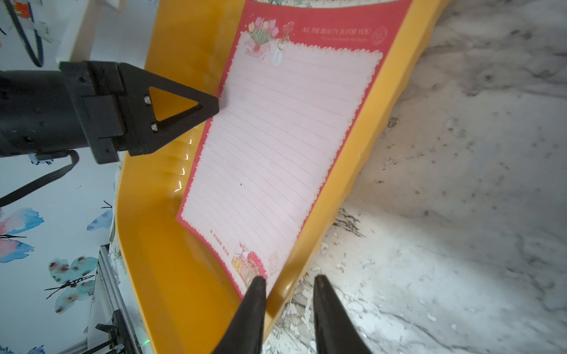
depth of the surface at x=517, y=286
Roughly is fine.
approx. 10 centimetres

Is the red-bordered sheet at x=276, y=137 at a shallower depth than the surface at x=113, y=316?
yes

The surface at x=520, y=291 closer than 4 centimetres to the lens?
no

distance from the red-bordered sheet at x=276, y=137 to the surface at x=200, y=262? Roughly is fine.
approx. 17 centimetres

